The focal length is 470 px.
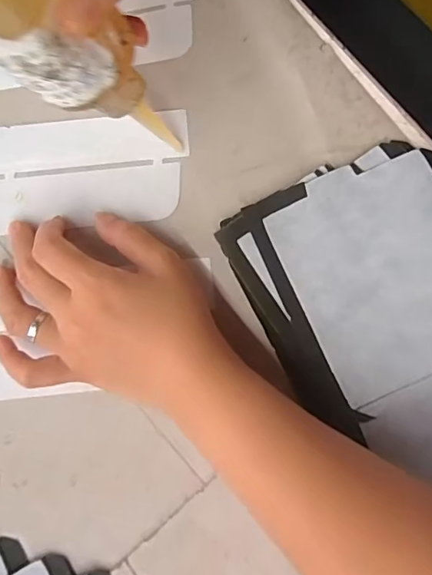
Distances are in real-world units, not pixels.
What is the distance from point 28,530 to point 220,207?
0.209 meters

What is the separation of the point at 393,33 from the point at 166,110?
3.647ft

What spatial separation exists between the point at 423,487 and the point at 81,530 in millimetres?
186

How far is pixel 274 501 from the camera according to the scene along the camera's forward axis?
23.9 cm

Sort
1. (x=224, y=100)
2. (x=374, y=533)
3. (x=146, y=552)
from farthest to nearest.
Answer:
1. (x=146, y=552)
2. (x=224, y=100)
3. (x=374, y=533)

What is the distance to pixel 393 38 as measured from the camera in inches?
43.72

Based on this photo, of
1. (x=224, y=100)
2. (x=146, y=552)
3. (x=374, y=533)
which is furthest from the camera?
(x=146, y=552)

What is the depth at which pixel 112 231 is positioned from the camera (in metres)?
0.283

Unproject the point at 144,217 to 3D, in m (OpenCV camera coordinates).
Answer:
(-0.045, -0.050, 0.297)

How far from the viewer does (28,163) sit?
0.970 feet

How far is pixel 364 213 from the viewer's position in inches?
10.90

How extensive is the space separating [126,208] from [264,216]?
87 millimetres

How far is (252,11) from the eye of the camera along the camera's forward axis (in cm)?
27.1

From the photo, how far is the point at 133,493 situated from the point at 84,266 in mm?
134

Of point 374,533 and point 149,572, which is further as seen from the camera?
point 149,572

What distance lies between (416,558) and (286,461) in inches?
2.32

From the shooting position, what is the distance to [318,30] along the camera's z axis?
27.0 cm

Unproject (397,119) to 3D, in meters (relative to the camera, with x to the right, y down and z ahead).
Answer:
(0.115, -0.109, 0.276)

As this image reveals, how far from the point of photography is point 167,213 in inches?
11.59

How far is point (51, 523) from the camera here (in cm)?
31.6

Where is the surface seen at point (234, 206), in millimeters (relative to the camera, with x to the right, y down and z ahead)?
(12, -57, 291)

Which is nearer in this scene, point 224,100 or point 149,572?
point 224,100

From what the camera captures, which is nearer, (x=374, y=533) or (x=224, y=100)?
(x=374, y=533)
